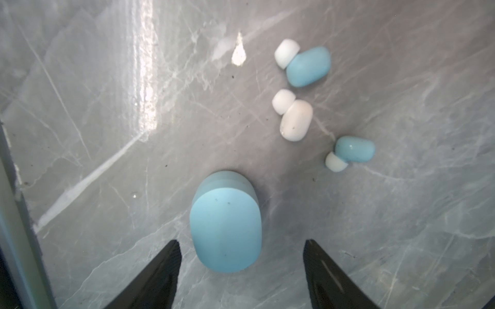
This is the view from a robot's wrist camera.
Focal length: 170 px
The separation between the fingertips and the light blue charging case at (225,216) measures 1.8 cm.
